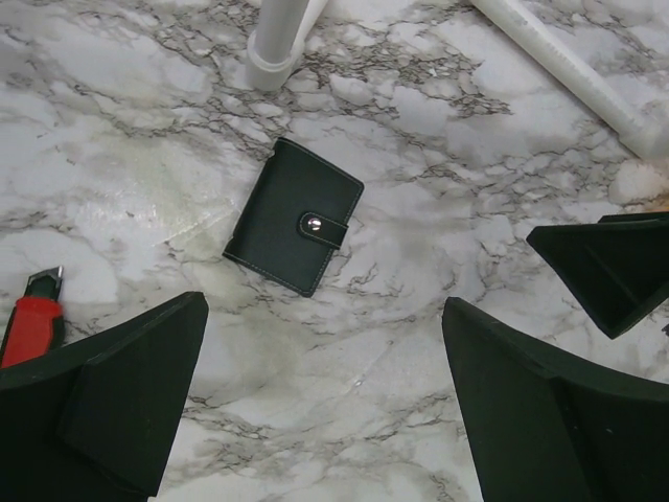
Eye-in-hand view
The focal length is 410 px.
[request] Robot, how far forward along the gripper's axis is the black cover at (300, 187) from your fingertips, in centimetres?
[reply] Around 16.5 cm.
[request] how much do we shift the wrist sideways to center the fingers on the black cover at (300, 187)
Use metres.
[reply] Left 0.022 m.
